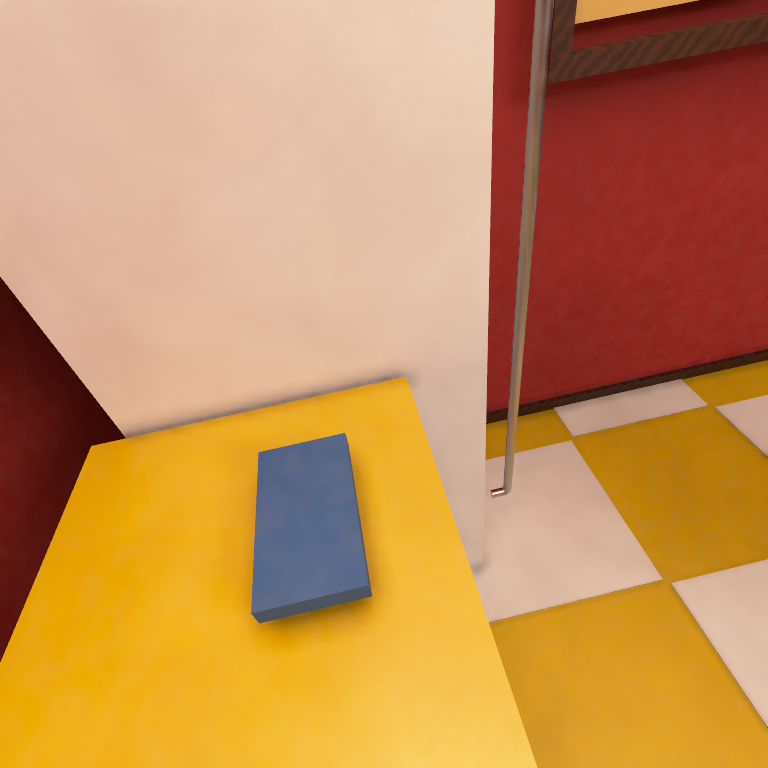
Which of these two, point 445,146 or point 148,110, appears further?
point 445,146

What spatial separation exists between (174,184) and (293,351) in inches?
12.58

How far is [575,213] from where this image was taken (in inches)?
55.84

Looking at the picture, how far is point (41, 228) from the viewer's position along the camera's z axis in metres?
0.618

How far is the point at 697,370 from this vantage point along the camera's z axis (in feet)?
6.484

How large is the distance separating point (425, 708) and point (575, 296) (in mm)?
1469

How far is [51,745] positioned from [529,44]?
1.558 metres

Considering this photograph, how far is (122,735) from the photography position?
505 mm

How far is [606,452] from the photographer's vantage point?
1768 millimetres

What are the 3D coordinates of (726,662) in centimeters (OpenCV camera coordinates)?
(92.0, 74.8, 121.3)

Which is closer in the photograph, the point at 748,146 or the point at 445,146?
the point at 445,146

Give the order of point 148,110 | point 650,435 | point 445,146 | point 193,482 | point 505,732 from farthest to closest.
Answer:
point 650,435 > point 193,482 > point 445,146 > point 148,110 > point 505,732

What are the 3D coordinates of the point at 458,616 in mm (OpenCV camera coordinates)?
(91, 283, 550)

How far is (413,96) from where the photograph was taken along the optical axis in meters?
0.594

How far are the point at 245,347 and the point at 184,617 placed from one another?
423mm

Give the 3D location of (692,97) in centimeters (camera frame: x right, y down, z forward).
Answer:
(85.7, -79.6, 125.5)

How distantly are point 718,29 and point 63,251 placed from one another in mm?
1448

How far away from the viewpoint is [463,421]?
1.022 metres

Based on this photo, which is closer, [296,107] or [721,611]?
[296,107]

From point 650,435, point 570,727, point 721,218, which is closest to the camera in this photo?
point 570,727

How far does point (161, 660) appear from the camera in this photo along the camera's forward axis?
55.9 cm

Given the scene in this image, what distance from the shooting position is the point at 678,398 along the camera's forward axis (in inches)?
75.31

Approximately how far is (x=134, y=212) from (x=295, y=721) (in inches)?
26.30
